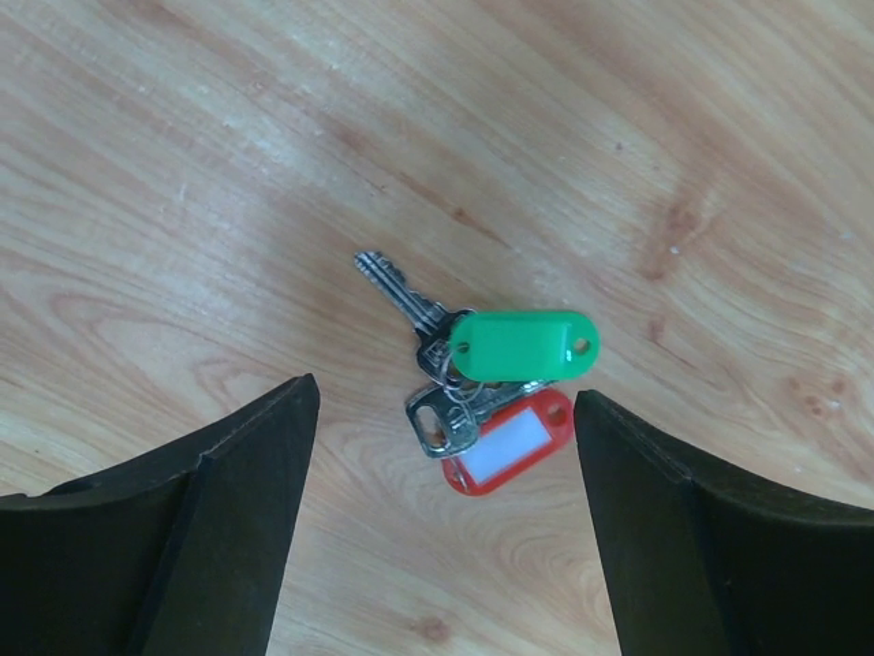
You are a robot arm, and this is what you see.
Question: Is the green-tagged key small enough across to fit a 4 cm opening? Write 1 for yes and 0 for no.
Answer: 1

